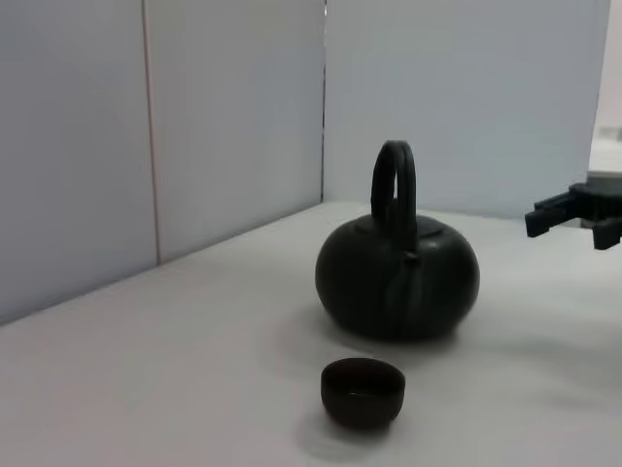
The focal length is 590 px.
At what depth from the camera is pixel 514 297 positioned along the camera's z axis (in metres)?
0.575

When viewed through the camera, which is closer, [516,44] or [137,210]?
[137,210]

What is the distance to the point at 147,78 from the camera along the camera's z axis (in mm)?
616

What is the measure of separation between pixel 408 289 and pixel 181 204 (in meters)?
0.354

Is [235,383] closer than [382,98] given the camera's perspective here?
Yes

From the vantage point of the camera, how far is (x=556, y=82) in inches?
32.57

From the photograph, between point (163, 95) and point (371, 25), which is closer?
point (163, 95)

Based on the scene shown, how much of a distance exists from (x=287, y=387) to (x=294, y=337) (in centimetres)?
8.2

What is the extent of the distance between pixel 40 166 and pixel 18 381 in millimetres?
195

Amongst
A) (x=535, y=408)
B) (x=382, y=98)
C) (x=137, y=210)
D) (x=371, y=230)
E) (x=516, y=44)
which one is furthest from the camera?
(x=382, y=98)

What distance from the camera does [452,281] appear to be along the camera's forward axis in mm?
443

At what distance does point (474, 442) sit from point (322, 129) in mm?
712

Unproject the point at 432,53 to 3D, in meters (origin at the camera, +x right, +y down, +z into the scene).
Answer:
(0.192, -0.274, 0.891)

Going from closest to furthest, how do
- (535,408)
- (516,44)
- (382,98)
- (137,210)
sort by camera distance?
(535,408)
(137,210)
(516,44)
(382,98)

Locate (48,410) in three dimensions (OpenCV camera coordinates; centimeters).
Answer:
(-16.3, 11.1, 38.0)

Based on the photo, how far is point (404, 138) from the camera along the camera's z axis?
0.943m

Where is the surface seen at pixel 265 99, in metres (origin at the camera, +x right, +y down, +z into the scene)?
(-0.054, -0.189, 0.823)

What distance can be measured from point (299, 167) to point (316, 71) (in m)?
0.156

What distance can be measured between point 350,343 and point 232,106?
401 mm

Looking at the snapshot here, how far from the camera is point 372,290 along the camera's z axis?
1.436 feet

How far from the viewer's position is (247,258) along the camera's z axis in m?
0.702

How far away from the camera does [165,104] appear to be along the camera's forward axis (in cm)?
64.6

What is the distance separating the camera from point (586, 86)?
81.3 centimetres
